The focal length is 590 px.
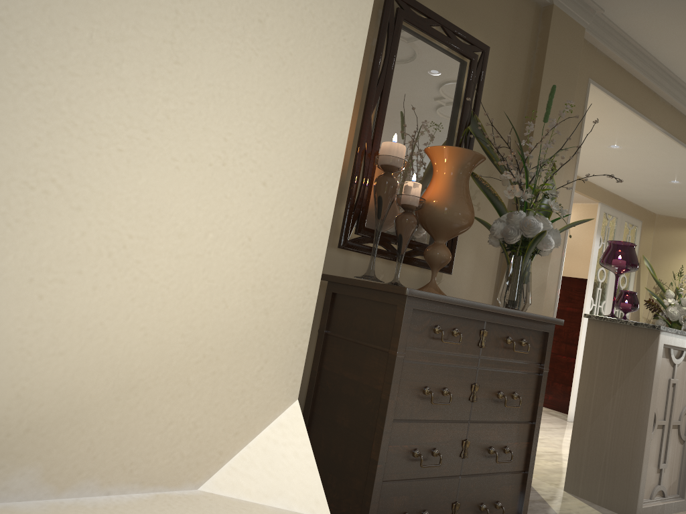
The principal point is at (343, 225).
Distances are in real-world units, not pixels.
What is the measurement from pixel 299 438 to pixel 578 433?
9.31ft

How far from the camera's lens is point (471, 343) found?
1913 millimetres

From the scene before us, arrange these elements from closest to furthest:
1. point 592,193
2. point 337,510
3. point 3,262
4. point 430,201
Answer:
point 3,262 → point 337,510 → point 430,201 → point 592,193

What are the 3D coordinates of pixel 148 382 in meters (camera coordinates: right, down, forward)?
(-0.14, 0.11, 0.42)

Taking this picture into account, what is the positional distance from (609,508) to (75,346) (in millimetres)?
2987

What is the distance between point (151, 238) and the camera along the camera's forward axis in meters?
0.42

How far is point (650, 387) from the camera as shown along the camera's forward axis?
2.70 meters

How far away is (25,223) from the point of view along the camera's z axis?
37 cm

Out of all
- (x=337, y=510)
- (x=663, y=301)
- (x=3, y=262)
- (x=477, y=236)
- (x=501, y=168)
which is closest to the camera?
(x=3, y=262)

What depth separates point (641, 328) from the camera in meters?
2.78

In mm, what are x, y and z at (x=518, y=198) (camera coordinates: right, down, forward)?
(647, -99, 2181)

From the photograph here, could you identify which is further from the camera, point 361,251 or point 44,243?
point 361,251

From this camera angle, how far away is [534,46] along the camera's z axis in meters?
2.80

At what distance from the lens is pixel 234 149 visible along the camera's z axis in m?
0.45

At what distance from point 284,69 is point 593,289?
535 cm

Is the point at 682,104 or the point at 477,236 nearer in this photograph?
the point at 477,236

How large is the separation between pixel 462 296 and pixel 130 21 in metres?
2.28

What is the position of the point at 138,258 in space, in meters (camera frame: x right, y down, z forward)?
(-0.14, 0.02, 0.41)

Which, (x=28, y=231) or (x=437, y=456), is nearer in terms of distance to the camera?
(x=28, y=231)

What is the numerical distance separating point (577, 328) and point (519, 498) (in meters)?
3.86

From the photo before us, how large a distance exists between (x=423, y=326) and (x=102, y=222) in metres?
1.47

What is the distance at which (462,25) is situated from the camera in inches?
97.9

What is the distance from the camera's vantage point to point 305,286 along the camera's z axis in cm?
50
